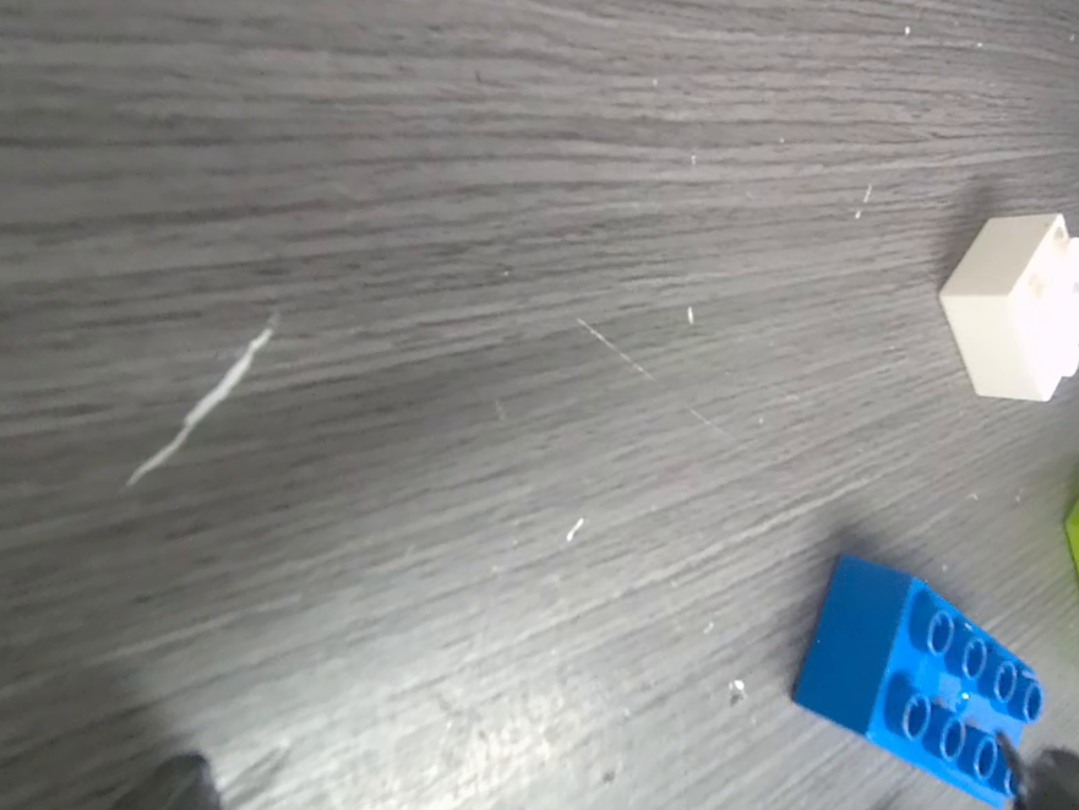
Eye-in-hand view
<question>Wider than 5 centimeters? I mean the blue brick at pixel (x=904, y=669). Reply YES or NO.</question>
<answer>NO.</answer>
